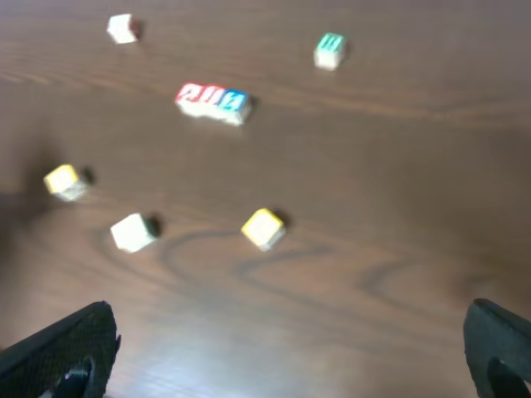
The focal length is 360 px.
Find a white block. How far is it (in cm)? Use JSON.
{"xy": [124, 25], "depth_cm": 54.7}
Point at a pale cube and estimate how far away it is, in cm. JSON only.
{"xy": [68, 187], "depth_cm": 44.9}
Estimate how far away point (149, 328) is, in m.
0.392
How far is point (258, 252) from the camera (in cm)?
40.9
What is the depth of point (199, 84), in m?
0.520
